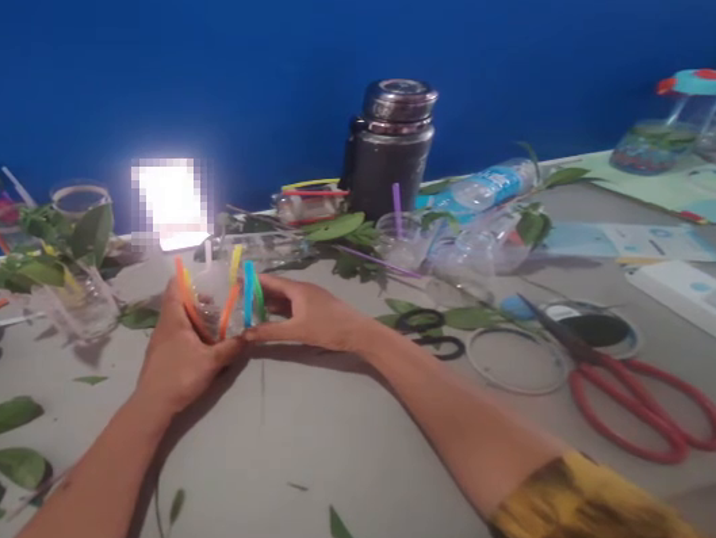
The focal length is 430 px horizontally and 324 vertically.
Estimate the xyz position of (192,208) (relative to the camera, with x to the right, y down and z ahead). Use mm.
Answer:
(-213, -103, 519)

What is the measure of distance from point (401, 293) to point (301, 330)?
0.169m

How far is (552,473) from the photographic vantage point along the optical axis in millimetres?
345

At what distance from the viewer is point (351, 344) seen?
40.5 centimetres

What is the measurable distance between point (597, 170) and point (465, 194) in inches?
10.84

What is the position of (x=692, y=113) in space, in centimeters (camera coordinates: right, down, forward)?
(45.7, -29.8, 69.4)

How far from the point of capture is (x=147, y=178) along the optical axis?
1.576ft

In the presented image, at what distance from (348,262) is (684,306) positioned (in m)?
0.339

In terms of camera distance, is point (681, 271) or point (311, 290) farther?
point (681, 271)

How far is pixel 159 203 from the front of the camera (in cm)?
49.6

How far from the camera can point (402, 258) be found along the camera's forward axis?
57.9 cm

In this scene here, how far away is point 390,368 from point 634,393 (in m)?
0.224

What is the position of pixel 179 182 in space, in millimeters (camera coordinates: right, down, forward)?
(-228, -147, 504)

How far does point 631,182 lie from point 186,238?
2.234 ft

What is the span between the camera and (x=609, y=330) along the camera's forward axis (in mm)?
526

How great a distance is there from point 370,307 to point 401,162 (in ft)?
0.718

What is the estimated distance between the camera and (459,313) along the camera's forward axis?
522 mm

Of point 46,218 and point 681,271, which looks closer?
point 46,218

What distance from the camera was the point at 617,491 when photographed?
1.116 ft

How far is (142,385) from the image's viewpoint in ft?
1.156
